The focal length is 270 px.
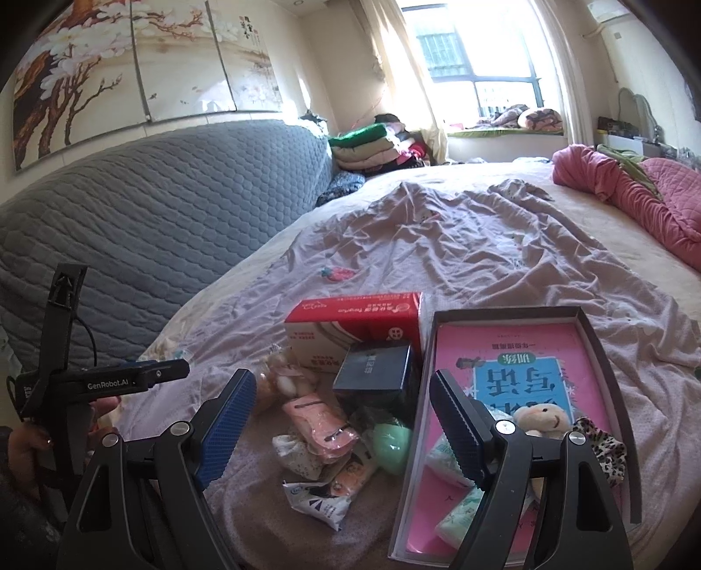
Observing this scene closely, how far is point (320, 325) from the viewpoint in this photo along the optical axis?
33.0 centimetres

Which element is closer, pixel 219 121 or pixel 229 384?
pixel 229 384

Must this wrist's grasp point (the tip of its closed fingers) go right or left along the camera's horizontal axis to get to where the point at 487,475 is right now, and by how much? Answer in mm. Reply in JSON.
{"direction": "right", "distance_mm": 39}

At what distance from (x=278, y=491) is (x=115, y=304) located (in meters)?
0.586

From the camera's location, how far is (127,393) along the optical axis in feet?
0.461

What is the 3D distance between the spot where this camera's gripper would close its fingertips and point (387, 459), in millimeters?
135

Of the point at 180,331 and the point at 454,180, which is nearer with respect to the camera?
the point at 180,331

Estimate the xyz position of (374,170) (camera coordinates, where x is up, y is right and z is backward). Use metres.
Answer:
(0.928, 0.209, -1.775)

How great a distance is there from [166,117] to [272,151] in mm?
569

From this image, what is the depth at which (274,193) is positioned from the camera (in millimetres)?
1128

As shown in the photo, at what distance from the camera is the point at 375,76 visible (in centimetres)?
208.1

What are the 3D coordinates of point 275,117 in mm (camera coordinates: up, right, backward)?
(1261, -483, -1519)

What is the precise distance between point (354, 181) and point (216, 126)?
0.893 metres

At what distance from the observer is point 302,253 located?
0.723m

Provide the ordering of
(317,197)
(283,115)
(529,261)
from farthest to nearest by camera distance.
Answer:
(283,115) → (317,197) → (529,261)

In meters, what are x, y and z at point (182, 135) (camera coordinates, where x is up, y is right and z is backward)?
(0.588, -0.583, -0.705)

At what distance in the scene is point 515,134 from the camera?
2.033 meters

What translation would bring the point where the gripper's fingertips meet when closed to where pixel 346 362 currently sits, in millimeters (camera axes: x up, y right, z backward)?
(-32, 0, -163)

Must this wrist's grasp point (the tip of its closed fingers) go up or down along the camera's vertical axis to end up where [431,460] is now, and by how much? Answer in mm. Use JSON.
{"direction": "down", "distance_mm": 102}

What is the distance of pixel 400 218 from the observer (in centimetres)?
71.5

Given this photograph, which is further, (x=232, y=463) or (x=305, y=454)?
(x=232, y=463)

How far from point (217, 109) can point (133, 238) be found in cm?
96.6

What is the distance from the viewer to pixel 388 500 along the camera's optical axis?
194mm

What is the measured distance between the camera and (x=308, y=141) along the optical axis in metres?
1.475

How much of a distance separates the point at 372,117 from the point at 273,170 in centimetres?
186.2

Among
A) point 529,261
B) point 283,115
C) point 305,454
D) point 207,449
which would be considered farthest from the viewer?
point 283,115

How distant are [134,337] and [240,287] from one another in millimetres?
320
